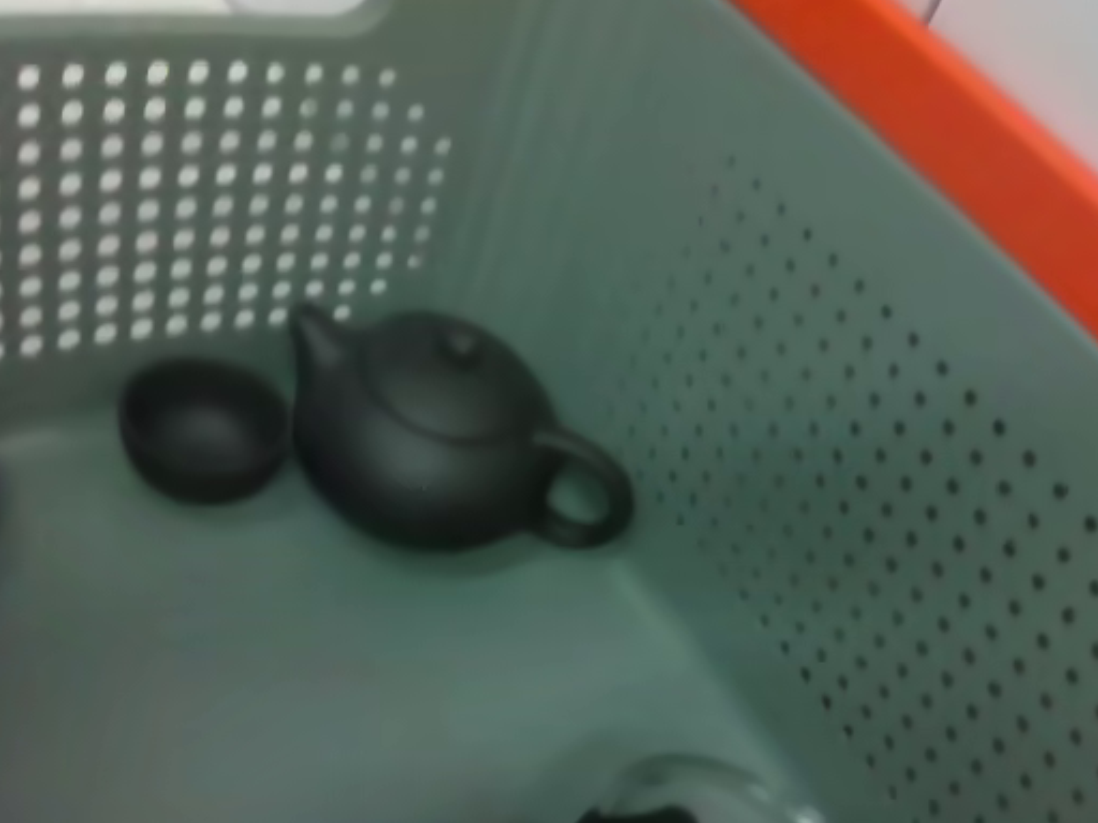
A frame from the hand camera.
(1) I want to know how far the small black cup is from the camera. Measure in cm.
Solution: 38.2 centimetres
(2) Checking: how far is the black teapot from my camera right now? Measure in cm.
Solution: 37.2 centimetres
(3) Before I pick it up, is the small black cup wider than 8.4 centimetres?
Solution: no
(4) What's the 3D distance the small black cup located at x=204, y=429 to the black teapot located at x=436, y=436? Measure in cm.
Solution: 7.0 centimetres
